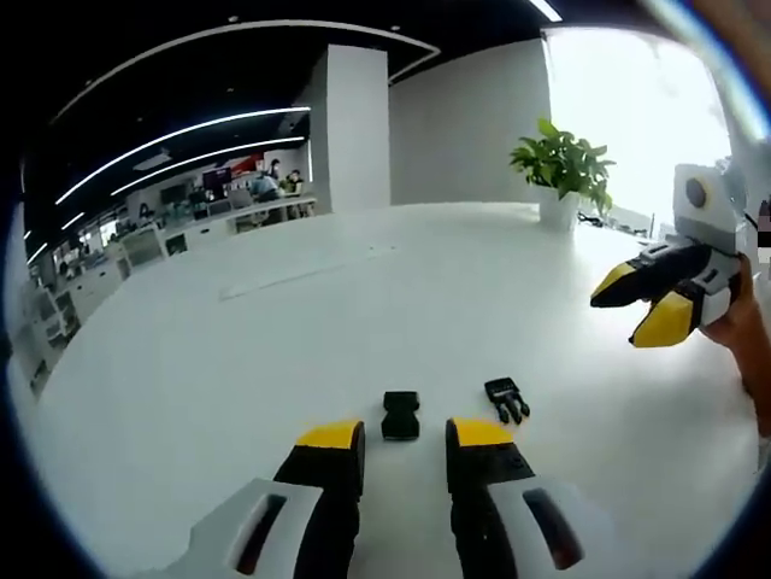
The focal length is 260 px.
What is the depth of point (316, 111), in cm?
217.6
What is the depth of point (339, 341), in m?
0.189
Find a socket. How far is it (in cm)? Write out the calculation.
Pixel: (401, 414)
Endpoints: (384, 416), (416, 416)
Apparent span = 416 - 384 = 32 px
Physical span ≈ 1.6 cm
Distance from the camera = focal length · physical span / apparent span = 260 · 1.6 / 32 = 13.0 cm
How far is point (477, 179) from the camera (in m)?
2.355
